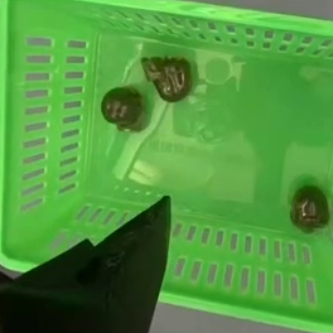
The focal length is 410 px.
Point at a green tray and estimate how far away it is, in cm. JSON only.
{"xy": [54, 108], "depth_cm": 18.0}
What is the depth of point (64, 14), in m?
0.166
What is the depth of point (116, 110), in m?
0.195
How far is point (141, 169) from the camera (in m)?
0.210
